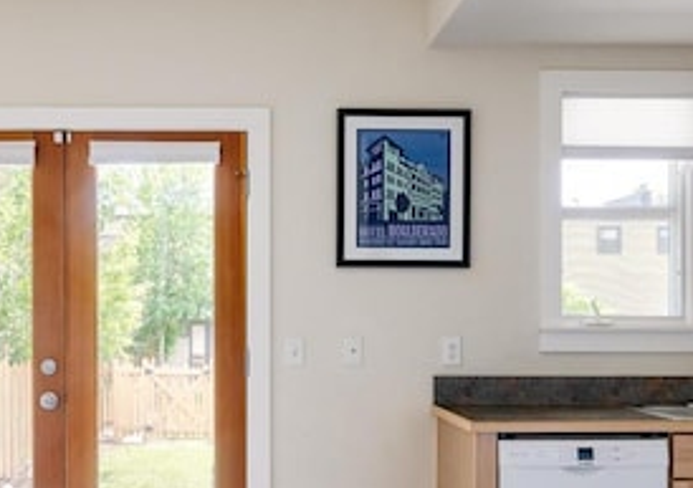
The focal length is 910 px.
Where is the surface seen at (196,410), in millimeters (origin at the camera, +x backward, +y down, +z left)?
(-3546, 664, 599)

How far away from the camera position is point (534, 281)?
376cm

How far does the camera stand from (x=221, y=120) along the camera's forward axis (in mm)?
3614

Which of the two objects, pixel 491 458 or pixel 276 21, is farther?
pixel 276 21

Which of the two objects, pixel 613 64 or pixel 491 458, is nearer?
pixel 491 458

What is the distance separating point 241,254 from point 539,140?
127 centimetres

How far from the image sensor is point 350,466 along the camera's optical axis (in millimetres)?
3585

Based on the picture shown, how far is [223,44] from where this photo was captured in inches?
144

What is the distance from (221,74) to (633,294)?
1875 mm

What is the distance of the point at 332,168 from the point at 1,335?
146 cm

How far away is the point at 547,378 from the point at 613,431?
22.8 inches

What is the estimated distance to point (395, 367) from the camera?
365 cm

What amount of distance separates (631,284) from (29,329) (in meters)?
2.42

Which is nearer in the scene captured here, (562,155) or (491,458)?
(491,458)

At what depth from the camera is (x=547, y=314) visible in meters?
3.75

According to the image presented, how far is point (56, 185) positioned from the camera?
3509 millimetres

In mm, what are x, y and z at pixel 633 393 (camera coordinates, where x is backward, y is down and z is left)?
(-3741, 601, -1122)

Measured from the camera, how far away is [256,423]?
353cm

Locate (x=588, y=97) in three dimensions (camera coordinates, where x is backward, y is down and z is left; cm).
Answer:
(-388, -57, -95)

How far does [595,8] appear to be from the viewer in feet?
11.3

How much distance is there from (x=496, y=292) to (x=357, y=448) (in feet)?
2.73
